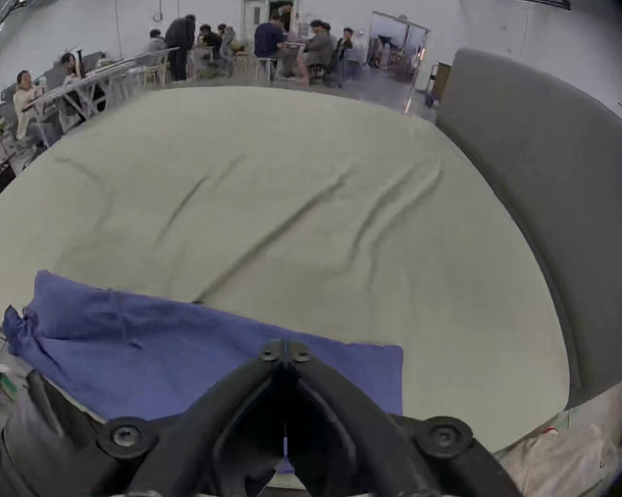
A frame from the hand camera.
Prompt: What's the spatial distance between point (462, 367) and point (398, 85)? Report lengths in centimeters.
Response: about 734.6 centimetres

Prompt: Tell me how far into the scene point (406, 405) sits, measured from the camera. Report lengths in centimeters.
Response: about 23.5 centimetres

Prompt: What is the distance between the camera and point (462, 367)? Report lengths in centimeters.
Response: about 27.2 centimetres

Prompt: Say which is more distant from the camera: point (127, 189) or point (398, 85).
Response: point (398, 85)

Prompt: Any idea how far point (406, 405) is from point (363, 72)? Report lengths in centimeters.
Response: about 631.2 centimetres

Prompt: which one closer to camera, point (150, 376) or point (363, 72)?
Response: point (150, 376)

